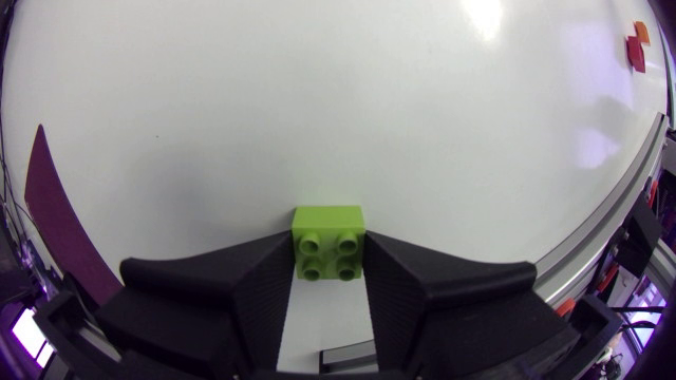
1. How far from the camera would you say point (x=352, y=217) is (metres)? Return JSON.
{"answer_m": 0.105}
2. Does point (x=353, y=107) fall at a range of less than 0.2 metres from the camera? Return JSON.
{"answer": true}
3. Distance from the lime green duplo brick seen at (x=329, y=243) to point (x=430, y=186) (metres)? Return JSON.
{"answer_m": 0.057}
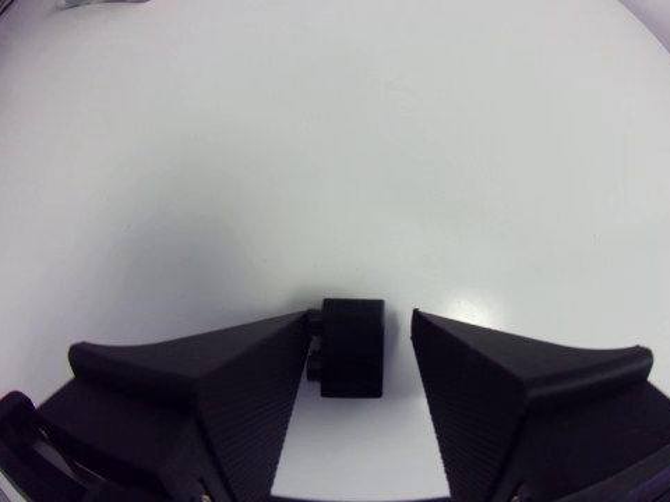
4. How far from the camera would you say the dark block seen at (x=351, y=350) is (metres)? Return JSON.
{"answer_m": 0.109}
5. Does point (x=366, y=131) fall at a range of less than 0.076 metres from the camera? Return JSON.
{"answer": false}
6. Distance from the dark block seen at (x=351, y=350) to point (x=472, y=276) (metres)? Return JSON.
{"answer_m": 0.062}
